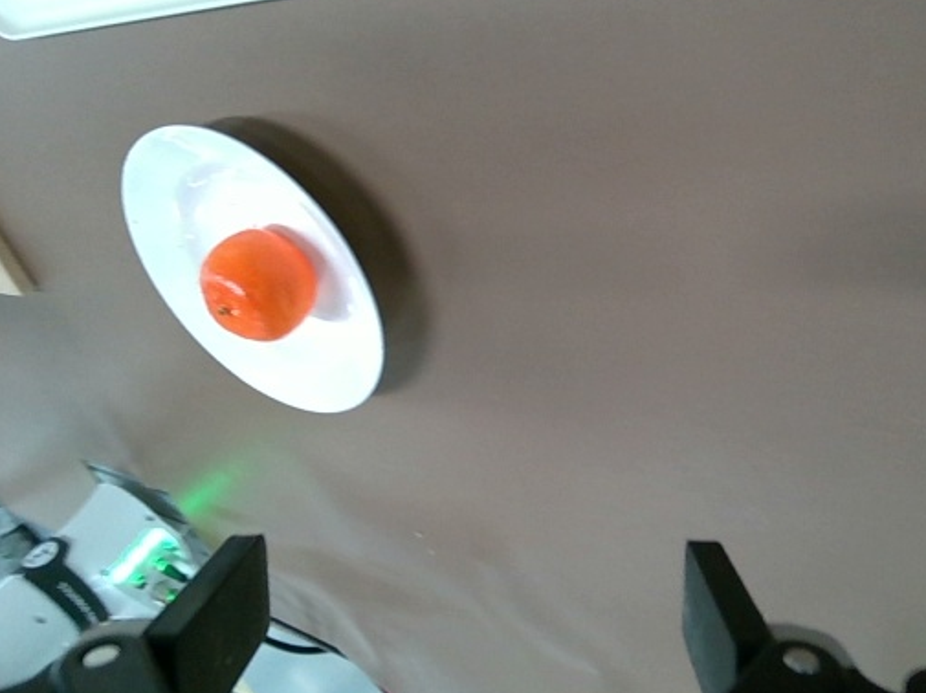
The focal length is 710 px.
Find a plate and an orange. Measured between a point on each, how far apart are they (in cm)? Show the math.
Plate: at (332, 363), depth ≈ 51.8 cm
Orange: at (257, 285), depth ≈ 45.0 cm
Difference in the image plane ≈ 6.3 cm
Depth difference = 51.8 - 45.0 = 6.8 cm
Distance = √(difference in the image plane² + depth difference²) = √(6.3² + 6.8²) = 9.3 cm
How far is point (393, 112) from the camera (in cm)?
39.1
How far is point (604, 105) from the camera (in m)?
0.331
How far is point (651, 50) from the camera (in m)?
0.307
